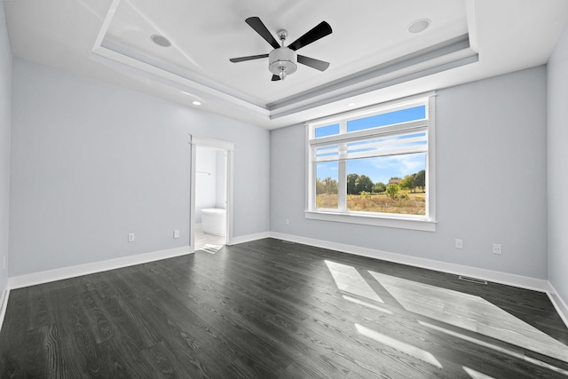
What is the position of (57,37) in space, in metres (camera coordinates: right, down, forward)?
(-2.21, -1.48, 2.46)

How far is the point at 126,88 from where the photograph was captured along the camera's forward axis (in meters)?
3.63

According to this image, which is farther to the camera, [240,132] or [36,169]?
[240,132]

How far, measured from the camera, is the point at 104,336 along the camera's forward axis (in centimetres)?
191

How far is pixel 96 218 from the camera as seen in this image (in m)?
3.37

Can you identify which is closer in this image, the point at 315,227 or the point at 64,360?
the point at 64,360

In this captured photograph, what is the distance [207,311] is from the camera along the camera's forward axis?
230cm

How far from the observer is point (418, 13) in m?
2.46

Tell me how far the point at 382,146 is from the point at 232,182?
2.94 meters

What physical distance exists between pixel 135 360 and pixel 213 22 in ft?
9.85

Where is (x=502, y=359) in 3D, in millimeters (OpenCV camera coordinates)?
(1460, 1137, 1678)

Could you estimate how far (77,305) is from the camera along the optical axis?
240 cm

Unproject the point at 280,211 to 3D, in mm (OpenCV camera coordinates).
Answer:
(-71, 505, 5727)

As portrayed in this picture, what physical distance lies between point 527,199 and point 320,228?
303 cm

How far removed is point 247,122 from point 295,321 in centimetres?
422

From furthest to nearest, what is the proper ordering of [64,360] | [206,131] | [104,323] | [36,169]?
[206,131], [36,169], [104,323], [64,360]

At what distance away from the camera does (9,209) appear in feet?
9.00

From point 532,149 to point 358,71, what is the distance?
2.31 meters

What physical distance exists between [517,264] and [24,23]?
5.66 m

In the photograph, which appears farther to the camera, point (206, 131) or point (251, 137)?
point (251, 137)

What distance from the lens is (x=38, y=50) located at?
266 cm

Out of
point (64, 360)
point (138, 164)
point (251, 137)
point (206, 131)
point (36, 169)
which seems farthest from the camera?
point (251, 137)

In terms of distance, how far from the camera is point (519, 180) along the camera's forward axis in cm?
300
